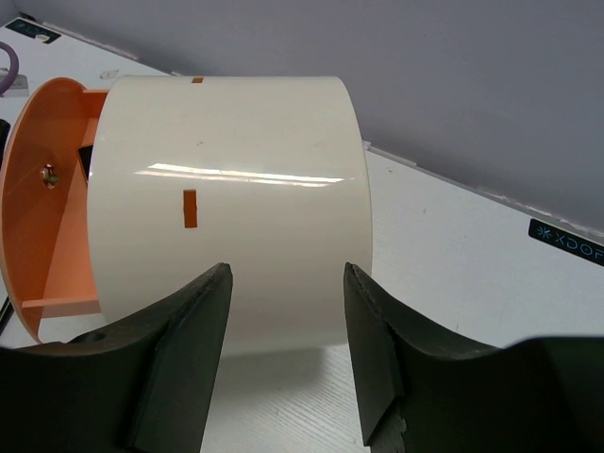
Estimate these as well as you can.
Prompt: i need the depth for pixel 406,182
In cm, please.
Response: approx. 54.1 cm

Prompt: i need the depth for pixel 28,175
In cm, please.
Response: approx. 23.1 cm

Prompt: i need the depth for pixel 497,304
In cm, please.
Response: approx. 44.6 cm

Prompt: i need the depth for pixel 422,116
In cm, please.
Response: approx. 51.9 cm

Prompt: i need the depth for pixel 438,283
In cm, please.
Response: approx. 45.7 cm

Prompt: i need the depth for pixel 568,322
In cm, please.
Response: approx. 43.8 cm

